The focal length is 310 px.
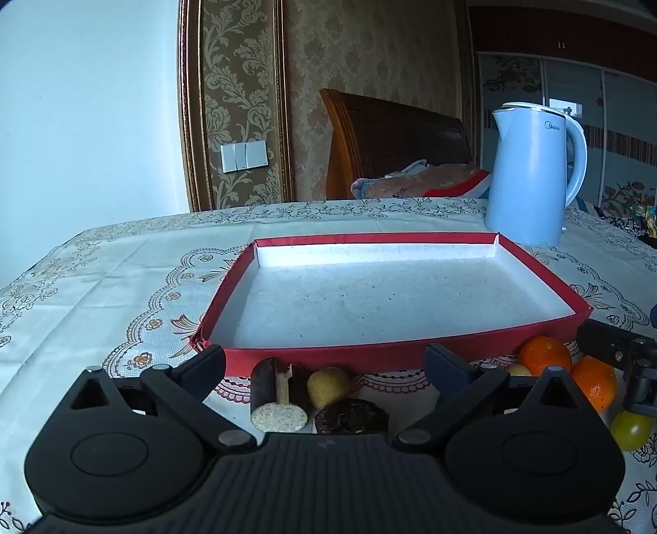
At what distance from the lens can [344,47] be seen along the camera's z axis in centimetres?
117.8

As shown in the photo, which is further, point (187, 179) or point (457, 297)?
point (187, 179)

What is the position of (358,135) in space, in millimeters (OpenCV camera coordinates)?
(143, -598, 1238)

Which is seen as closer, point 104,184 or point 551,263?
point 551,263

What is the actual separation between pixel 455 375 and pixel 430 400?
9.3cm

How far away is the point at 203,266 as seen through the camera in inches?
14.95

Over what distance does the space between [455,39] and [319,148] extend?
7.233 ft

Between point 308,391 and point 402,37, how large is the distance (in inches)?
82.71

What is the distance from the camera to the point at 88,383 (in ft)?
0.23

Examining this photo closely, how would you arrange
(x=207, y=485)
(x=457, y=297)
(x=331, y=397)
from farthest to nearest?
1. (x=457, y=297)
2. (x=331, y=397)
3. (x=207, y=485)

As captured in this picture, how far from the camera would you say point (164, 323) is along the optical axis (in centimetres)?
26.3

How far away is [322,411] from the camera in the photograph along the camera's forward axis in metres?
0.15

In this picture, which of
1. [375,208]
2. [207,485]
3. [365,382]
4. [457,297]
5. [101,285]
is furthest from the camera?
[375,208]

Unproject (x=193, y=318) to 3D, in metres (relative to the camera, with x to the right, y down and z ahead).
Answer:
(-0.125, 0.043, 0.272)

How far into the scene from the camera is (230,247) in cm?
43.6

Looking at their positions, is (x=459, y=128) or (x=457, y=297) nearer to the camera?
(x=457, y=297)

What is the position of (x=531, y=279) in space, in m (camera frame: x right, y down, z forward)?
(0.229, 0.007, 0.288)

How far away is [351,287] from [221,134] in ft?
2.57

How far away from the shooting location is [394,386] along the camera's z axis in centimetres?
19.5

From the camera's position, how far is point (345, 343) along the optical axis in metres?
0.23

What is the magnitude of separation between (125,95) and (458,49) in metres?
2.82

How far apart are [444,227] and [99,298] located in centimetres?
51.7

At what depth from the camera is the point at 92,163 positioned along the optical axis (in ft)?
2.13
